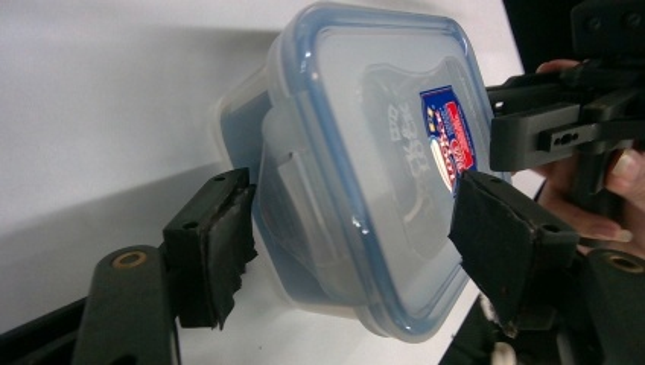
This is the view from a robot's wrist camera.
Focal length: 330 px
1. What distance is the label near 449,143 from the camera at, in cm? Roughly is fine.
12 cm
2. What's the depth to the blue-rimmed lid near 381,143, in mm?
80 mm
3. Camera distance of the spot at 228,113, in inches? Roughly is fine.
4 in
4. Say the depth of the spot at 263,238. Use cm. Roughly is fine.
10 cm
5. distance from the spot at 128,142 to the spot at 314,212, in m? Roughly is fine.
0.06 m
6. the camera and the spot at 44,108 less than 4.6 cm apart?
nope
